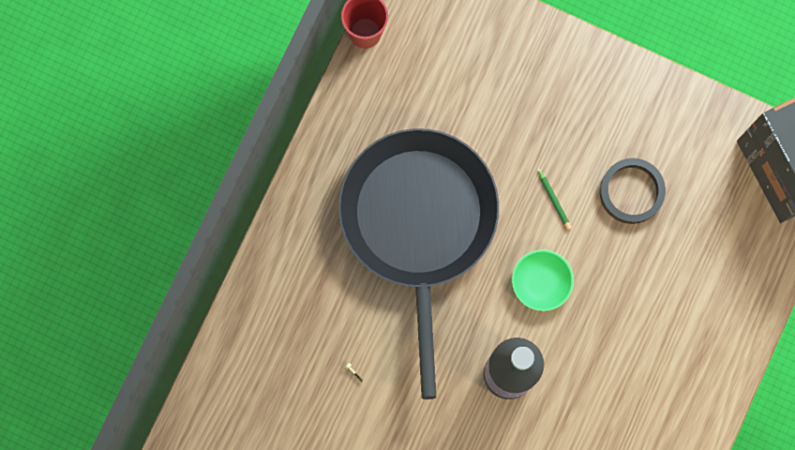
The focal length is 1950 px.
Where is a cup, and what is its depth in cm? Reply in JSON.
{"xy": [365, 22], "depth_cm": 299.2}
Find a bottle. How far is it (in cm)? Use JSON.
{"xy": [513, 368], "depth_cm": 266.3}
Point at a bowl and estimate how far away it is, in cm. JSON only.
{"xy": [543, 279], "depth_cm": 293.4}
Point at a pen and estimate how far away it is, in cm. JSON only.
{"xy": [555, 201], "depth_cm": 294.7}
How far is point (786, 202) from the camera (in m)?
2.867
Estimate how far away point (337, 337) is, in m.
2.923
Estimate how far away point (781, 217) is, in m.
2.928
